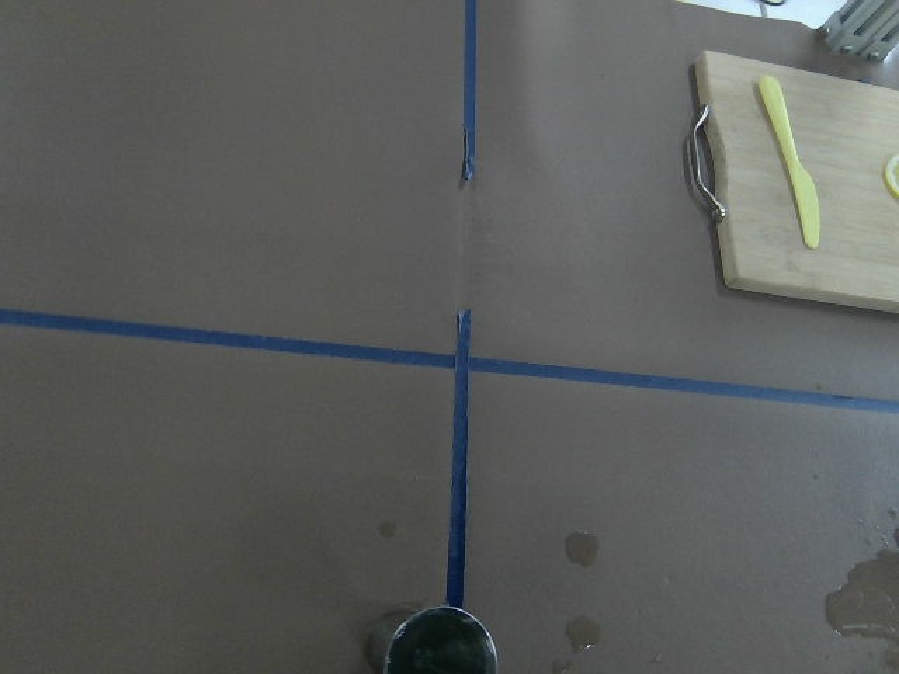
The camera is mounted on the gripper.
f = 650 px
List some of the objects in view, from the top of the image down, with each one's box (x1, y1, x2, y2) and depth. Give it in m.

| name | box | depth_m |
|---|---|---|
| wooden cutting board | [695, 52, 899, 312] | 0.592 |
| yellow plastic knife | [759, 76, 820, 249] | 0.581 |

